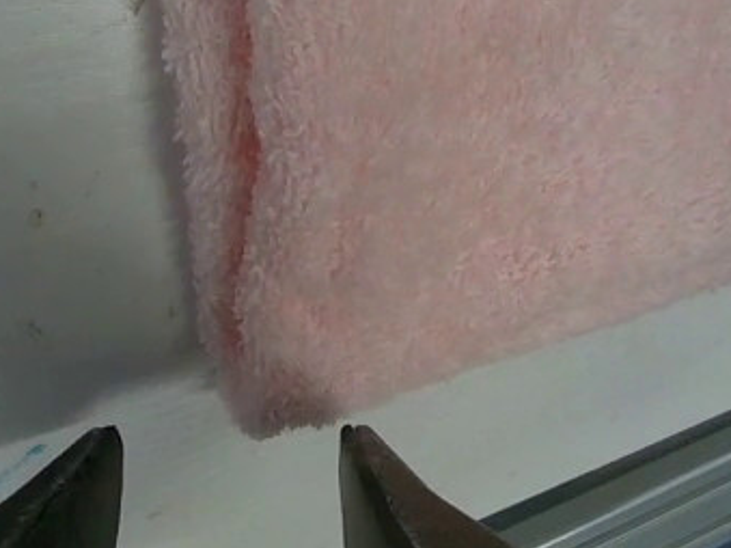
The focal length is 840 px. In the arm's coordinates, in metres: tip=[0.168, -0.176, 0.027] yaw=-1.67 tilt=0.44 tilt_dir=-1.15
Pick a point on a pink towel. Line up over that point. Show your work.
Pink towel: at (540, 52)
Spot straight below the gripper: (202, 377)
Error right in the picture ≈ 0.059 m
Error up in the picture ≈ 0.058 m
Picture right, in the arm's axes = (cos(yaw), sin(yaw)) = (cos(-1.67), sin(-1.67)) = (-0.099, -0.995)
Picture up, in the arm's axes = (-sin(yaw), cos(yaw)) = (0.995, -0.099)
Move = error right × picture right + error up × picture up = 0.059 × (-0.099, -0.995) + 0.058 × (0.995, -0.099) = (0.052, -0.064) m
Goal = tip + move = (0.168, -0.176) + (0.052, -0.064) = (0.220, -0.240) m
Length of the move = √(0.052² + (-0.064)²) = 0.082 m
Lined up to begin with (within 0.02 m)? 0.082 ≥ 0.02, so no
